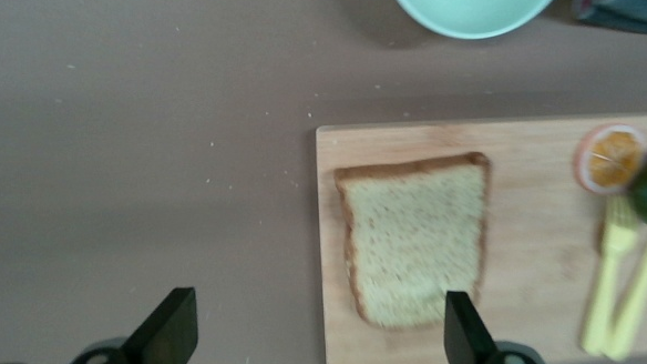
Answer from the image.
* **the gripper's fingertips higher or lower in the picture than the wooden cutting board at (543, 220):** lower
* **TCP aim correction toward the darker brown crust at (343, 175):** right: 6 millimeters, up: 19 millimeters
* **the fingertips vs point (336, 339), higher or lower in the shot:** higher
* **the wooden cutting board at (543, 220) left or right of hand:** right
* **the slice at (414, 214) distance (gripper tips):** 171 millimeters
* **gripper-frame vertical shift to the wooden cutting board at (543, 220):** down: 24 millimeters
